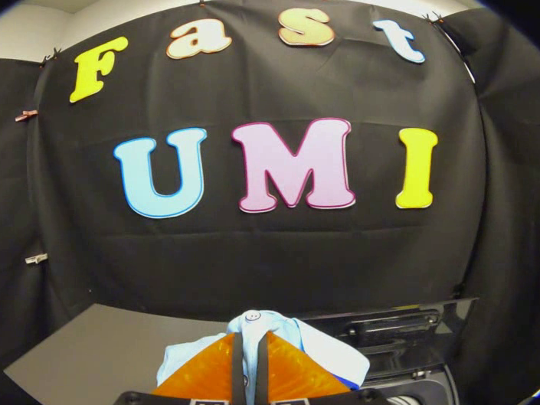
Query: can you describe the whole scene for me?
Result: a gripper with orange fingers is at the bottom of the view, with some light blue cloth between them. behind it hangs a black curtain with big colourful letters spelling "fast umi". there's a flat grey surface at the lower left and a black object with a handle-like part at the lower right.
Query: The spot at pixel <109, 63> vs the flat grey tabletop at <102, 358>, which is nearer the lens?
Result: The flat grey tabletop at <102, 358>.
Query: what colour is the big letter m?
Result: pale purple with a darker edge
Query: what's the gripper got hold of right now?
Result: a piece of light blue fabric
